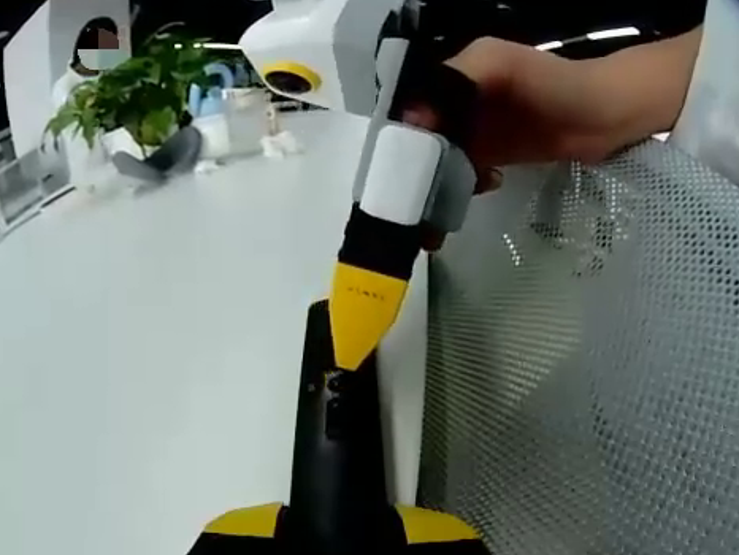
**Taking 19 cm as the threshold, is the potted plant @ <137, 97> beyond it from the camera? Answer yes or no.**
yes

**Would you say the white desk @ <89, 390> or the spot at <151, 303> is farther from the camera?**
the spot at <151, 303>

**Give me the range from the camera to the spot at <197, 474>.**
11.4 cm

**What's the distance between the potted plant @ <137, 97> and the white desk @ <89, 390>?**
57.0 cm

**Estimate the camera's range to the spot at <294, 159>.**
55.0 cm

